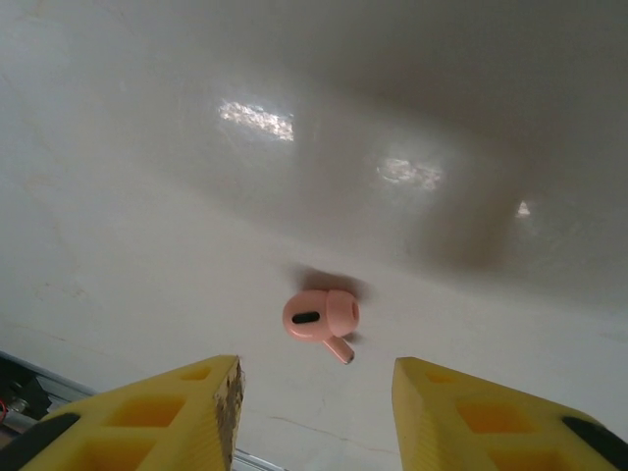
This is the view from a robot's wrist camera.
How far ahead of the fingertips is the pink plastic earbud, measured along the gripper's pointing direction? In centimetres, please.
1.8 cm
by how far is the pink plastic earbud above or below the gripper axis in the wrist cam image
In centimetres, please.
0.3 cm up
